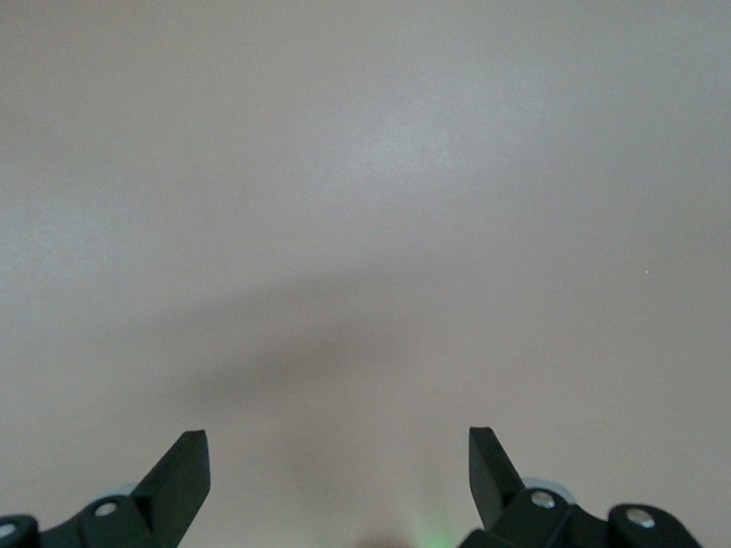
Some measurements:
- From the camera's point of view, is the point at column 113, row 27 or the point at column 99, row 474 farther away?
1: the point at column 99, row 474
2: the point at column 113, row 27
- 1
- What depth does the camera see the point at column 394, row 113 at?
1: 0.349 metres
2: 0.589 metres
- 2
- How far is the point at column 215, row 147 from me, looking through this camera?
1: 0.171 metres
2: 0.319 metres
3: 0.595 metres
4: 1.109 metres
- 3
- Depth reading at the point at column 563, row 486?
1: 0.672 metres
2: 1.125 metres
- 1
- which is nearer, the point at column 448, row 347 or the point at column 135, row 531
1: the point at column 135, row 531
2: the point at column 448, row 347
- 1
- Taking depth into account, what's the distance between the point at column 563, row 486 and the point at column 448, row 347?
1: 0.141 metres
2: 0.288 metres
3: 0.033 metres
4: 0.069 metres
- 2
